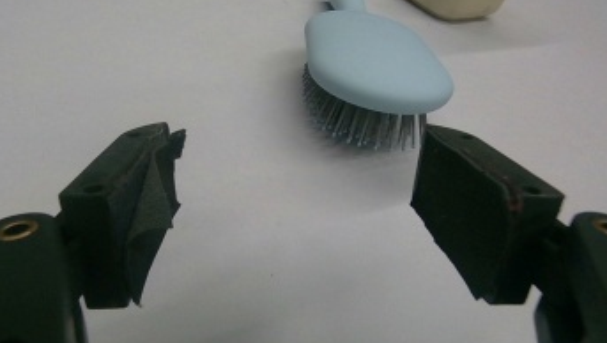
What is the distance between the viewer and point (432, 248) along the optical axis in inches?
6.68

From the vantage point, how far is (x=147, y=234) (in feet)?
0.287

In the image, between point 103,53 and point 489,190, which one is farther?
point 103,53

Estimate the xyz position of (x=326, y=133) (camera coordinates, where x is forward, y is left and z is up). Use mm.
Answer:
(211, -12, 21)

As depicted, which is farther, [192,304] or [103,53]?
[103,53]

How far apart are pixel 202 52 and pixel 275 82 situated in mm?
53

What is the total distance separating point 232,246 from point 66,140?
0.095 m

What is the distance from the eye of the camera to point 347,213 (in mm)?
174

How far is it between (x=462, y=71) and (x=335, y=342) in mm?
240

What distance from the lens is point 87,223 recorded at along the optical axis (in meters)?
0.070

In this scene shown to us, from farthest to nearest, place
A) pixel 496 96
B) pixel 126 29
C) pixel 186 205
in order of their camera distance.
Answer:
pixel 496 96
pixel 126 29
pixel 186 205

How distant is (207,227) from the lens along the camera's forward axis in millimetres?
153

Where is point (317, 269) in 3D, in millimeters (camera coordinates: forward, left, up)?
(150, -5, -38)

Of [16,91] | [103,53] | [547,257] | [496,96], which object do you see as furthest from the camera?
[496,96]

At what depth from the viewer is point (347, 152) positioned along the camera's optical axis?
0.203 meters

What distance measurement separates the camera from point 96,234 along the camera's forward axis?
0.071 meters

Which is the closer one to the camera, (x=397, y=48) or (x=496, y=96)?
(x=397, y=48)

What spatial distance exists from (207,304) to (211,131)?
3.66 inches

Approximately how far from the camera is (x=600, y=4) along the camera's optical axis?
0.507 m

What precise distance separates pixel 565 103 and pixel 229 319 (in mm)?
291

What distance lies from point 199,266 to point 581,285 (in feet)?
0.373

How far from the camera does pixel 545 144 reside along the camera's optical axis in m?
0.248

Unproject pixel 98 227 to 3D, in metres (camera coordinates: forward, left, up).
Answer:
(0.071, 0.039, -0.011)
